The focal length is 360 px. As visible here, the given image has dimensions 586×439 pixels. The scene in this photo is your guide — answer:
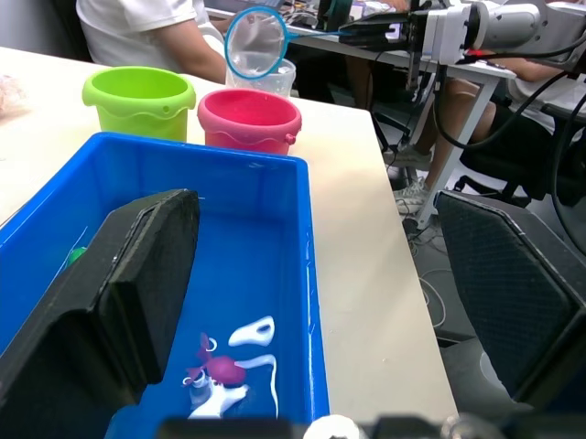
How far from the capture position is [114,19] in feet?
2.565

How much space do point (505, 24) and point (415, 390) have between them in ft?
1.133

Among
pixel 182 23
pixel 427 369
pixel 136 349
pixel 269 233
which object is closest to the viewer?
pixel 136 349

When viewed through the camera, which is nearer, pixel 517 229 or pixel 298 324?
pixel 517 229

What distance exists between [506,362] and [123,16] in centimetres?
94.4

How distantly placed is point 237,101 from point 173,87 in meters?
0.077

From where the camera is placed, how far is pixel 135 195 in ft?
1.065

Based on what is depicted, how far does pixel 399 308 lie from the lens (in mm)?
295

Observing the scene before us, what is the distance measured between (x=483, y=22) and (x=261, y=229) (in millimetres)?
295

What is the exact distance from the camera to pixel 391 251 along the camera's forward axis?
356 millimetres

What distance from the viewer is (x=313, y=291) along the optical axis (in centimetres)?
19.3

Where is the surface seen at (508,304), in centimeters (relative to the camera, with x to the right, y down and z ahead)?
(4.2, 1.6, 6.7)

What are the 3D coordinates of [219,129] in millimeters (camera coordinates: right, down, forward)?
(-67, -85, 337)

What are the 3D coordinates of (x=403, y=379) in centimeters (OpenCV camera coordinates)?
(7.7, 10.9, 24.1)

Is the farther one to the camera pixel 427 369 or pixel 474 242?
pixel 427 369

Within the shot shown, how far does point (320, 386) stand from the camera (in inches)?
6.03

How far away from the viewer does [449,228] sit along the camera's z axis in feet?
0.300

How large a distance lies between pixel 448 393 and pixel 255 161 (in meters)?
0.228

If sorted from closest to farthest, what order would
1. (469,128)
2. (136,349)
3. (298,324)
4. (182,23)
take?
(136,349)
(298,324)
(182,23)
(469,128)

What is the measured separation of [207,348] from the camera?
217mm

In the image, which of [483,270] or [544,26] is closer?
[483,270]

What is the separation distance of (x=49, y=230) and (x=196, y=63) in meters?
0.704

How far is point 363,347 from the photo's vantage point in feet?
0.839
